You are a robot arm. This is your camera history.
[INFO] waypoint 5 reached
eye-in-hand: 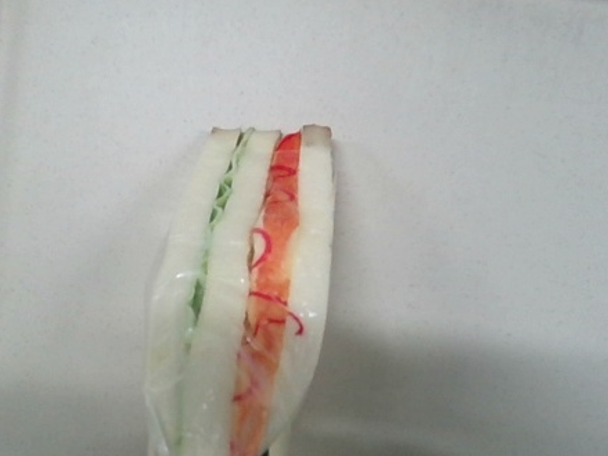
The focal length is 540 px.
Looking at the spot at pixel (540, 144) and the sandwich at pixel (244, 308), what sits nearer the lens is the sandwich at pixel (244, 308).
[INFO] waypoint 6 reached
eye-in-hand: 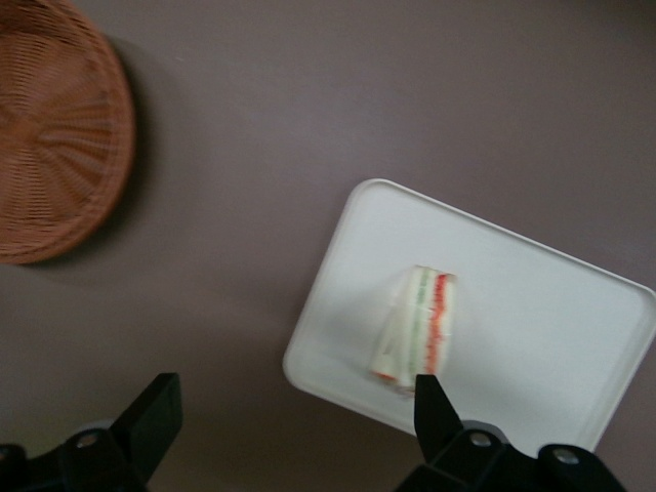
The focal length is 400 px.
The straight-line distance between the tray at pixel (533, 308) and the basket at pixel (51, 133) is 587 millimetres.
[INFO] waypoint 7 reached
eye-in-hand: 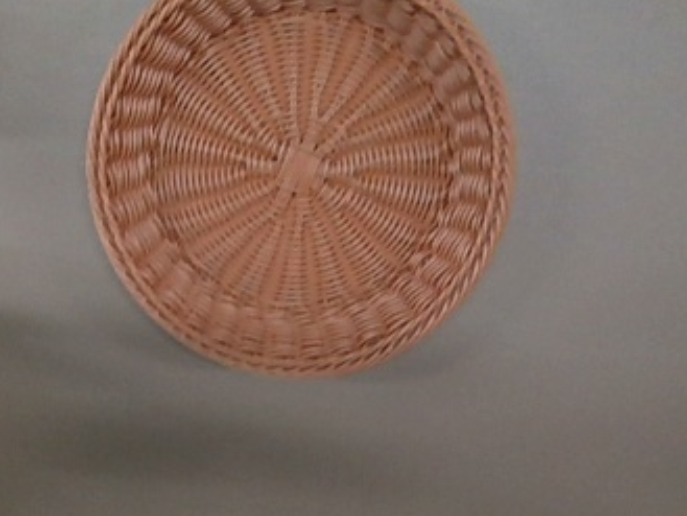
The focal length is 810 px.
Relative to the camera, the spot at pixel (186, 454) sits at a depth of 653 millimetres.
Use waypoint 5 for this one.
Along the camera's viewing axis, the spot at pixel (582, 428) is 212 millimetres out.
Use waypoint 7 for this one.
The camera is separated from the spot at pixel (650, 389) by 666 millimetres.
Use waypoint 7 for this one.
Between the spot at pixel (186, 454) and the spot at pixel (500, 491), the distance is 265 millimetres.
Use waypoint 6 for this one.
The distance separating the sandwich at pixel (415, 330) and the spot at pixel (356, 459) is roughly 180 millimetres.
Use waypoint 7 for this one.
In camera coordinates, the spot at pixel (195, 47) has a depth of 585 millimetres.
